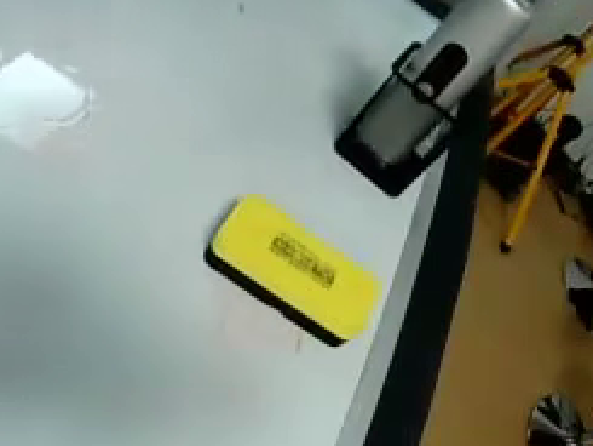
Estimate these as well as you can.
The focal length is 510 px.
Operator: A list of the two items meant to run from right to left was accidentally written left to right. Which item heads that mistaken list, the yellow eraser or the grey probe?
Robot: the yellow eraser
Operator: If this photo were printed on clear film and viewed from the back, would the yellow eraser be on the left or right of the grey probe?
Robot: right
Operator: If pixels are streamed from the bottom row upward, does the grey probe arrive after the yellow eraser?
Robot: yes
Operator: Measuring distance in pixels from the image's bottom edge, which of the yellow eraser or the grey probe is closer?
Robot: the yellow eraser
